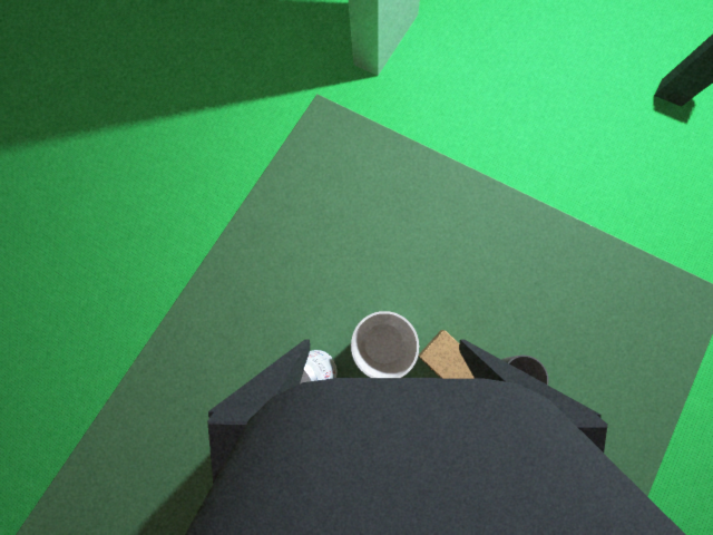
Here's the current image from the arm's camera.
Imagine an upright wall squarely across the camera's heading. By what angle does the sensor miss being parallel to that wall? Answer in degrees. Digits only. 78
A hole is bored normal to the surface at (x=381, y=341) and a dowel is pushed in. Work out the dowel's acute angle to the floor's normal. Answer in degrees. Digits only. 0
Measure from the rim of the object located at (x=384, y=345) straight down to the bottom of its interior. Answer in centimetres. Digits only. 5.8
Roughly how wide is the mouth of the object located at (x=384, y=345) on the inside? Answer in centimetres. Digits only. 6.8
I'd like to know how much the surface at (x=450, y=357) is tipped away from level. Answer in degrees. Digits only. 0
